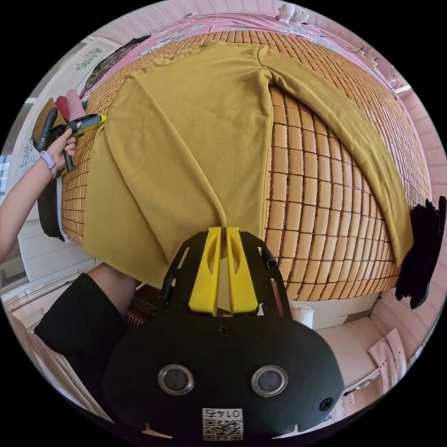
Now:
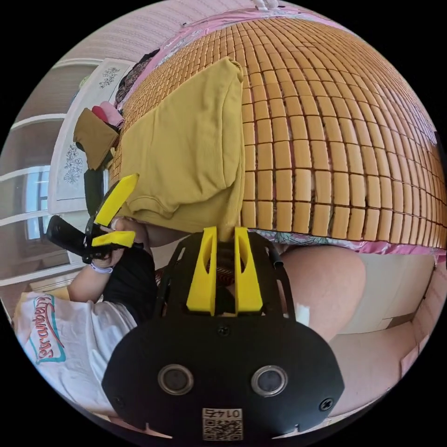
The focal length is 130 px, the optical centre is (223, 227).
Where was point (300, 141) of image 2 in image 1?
[292, 232]
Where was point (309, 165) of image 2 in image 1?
[293, 255]
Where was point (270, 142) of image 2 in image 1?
[264, 228]
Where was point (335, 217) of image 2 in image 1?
[302, 290]
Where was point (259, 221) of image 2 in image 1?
hidden
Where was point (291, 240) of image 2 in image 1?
hidden
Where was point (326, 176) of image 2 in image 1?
[303, 263]
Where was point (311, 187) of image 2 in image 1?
[289, 271]
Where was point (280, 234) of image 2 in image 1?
hidden
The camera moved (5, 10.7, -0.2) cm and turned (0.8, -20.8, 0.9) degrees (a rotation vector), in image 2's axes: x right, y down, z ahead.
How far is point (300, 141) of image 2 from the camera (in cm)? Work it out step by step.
Same point in image 1: (292, 232)
Lens distortion: too large to triangulate
Estimated depth: about 11.8 cm
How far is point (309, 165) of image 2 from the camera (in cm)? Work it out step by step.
Same point in image 1: (293, 255)
Lens distortion: too large to triangulate
Estimated depth: about 11.8 cm
